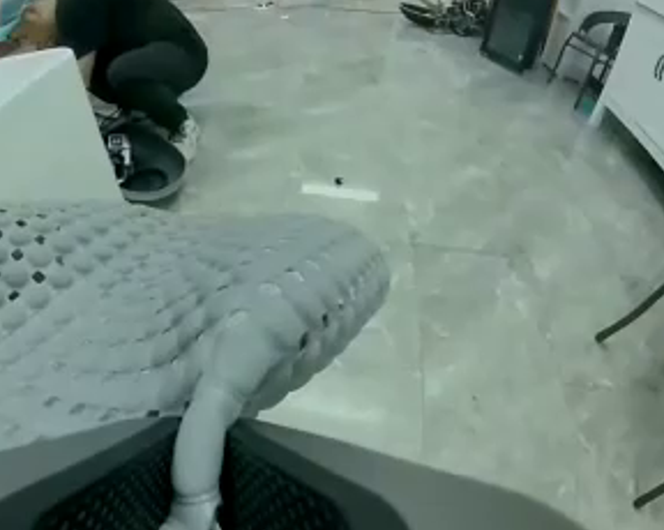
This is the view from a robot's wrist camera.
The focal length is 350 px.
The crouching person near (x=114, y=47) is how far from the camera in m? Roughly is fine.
about 0.84 metres

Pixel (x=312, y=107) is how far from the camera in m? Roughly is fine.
about 1.56 metres

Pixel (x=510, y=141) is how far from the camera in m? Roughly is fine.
about 1.55 metres

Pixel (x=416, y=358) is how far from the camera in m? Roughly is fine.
about 0.84 metres

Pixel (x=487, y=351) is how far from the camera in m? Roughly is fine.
about 0.88 metres

